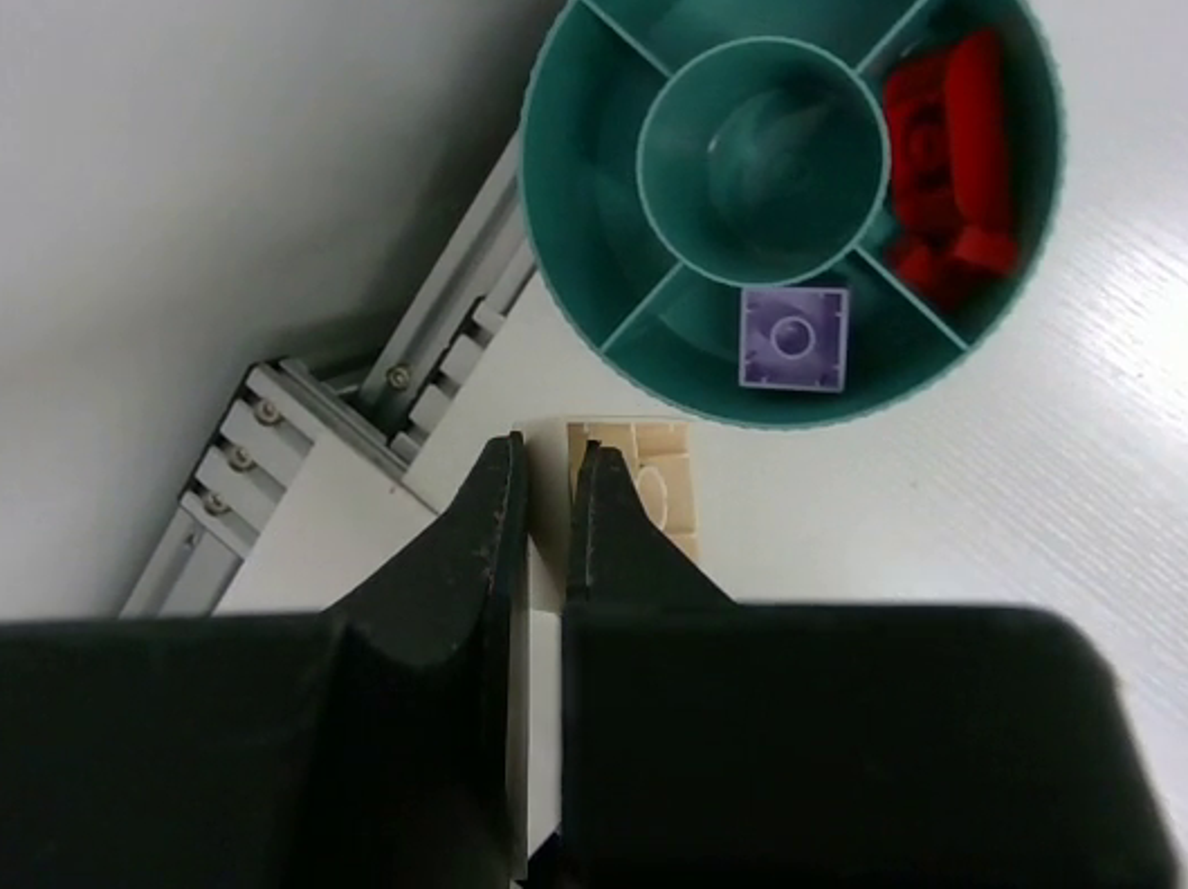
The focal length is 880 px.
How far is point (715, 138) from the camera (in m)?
0.298
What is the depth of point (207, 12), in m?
0.269
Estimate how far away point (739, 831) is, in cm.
2.9
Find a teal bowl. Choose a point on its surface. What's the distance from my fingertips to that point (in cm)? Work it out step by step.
Where the fingertips would meet: pixel (563, 461), depth ≈ 14.9 cm
Teal bowl: pixel (791, 1), depth ≈ 29.1 cm
Ahead = object depth - fingertip depth = 29.1 - 14.9 = 14.2 cm
Right of the fingertips ≈ 6.9 cm
Down from the fingertips ≈ -13.5 cm
Straight-line distance = √(ahead² + right² + down²) = √(14.2² + 6.9² + (-13.5)²) = 20.8 cm
